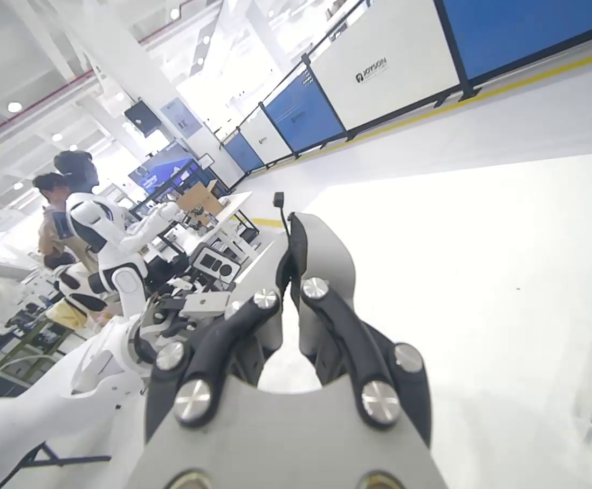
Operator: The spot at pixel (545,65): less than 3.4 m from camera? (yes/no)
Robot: yes
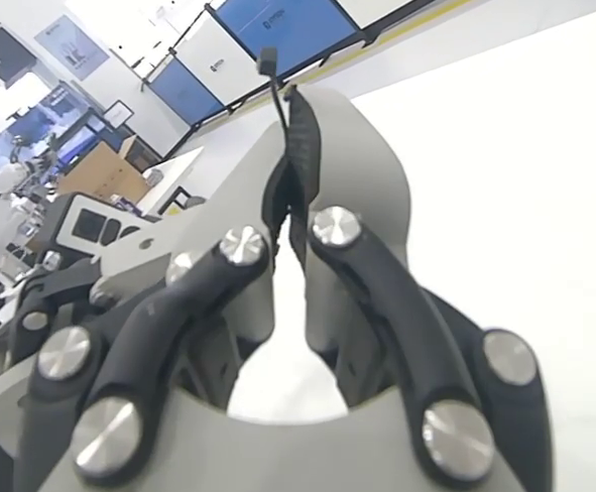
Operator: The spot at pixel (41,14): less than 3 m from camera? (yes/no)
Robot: no
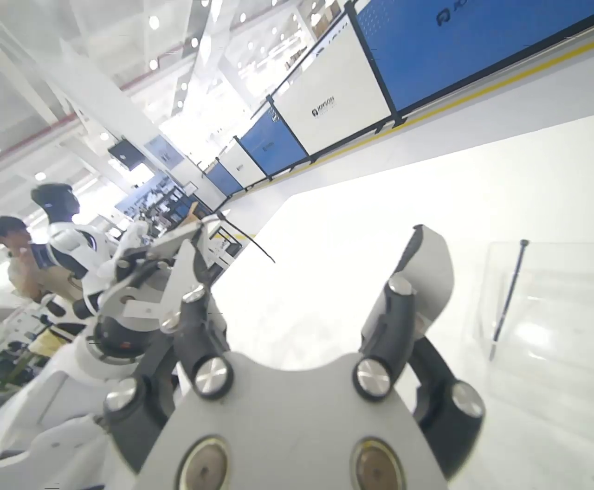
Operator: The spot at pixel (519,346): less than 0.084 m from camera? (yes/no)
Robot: no
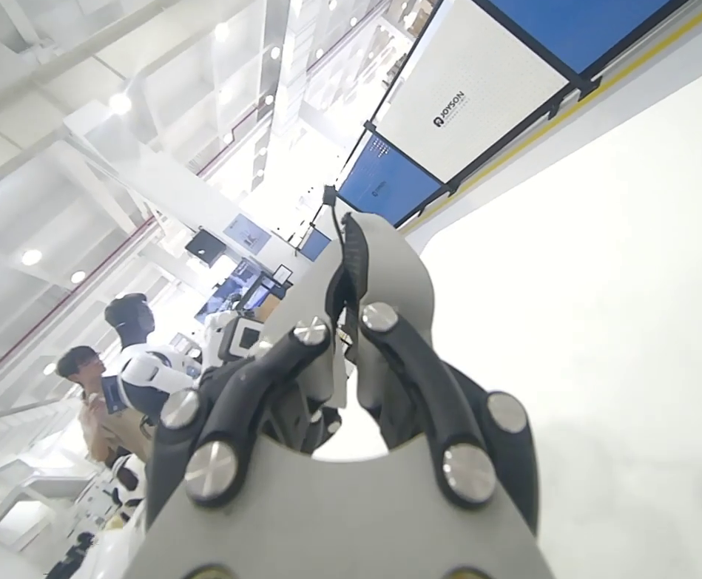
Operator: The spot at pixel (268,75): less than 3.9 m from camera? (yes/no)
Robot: no
